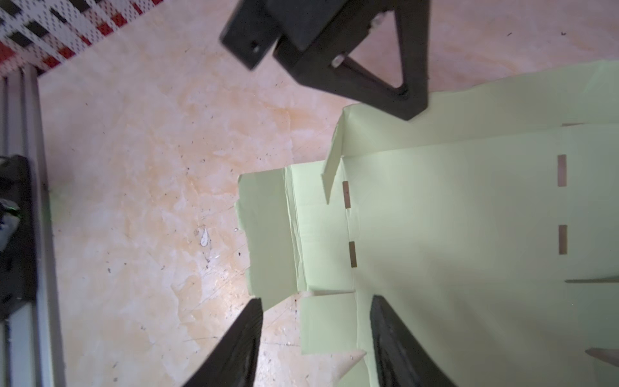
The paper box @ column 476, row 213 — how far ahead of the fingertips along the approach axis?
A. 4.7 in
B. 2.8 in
B
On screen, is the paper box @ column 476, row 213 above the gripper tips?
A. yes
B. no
A
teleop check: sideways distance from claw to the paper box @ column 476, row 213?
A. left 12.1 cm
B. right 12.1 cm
B
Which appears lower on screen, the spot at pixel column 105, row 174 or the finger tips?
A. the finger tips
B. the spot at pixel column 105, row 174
A
